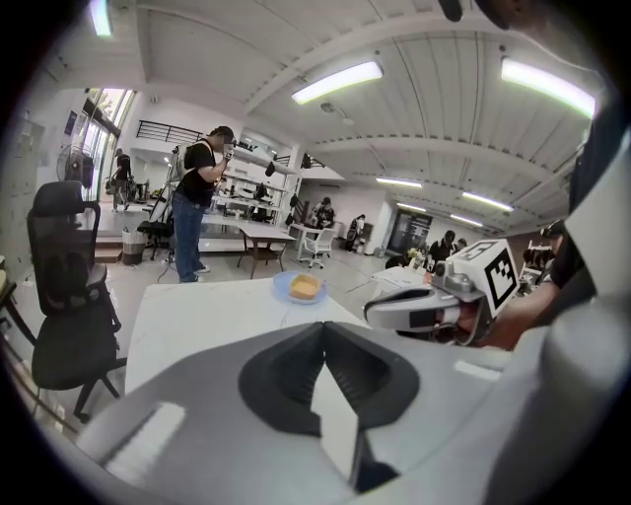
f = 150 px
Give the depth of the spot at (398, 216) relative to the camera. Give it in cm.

548.1 cm

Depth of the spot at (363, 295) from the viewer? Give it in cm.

246.7 cm

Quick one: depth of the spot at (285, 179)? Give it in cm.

326.1 cm

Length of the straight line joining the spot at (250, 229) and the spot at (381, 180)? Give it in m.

3.461 m

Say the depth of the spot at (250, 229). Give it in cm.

199.2 cm

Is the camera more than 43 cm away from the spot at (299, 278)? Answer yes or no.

yes

